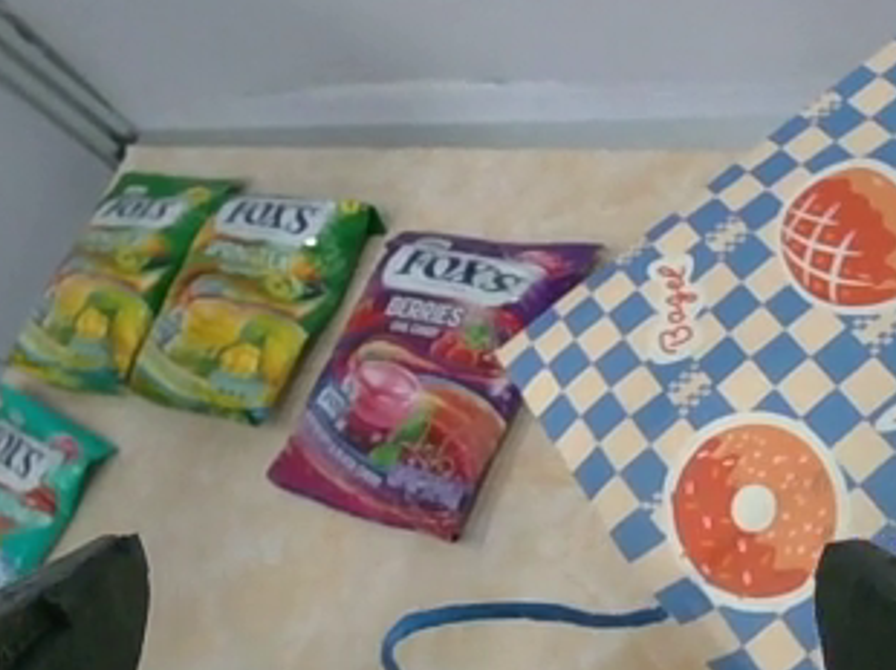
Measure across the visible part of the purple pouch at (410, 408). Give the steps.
Physical size ≈ 15.4 cm
Edge pixels: (358, 515), (493, 243)
Size in the image = √((493 − 358)² + (515 − 243)²) = 304 px
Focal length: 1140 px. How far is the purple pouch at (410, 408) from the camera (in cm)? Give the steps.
Distance from the camera = focal length × physical size / size in the image = 1140 × 15.4 / 304 = 57.8 cm
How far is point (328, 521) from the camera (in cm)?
58.1
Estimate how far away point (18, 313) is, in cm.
87.2
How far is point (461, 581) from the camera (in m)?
0.522
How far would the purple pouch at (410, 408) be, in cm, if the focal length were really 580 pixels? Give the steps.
Distance from the camera = focal length × physical size / size in the image = 580 × 15.4 / 304 = 29.4 cm
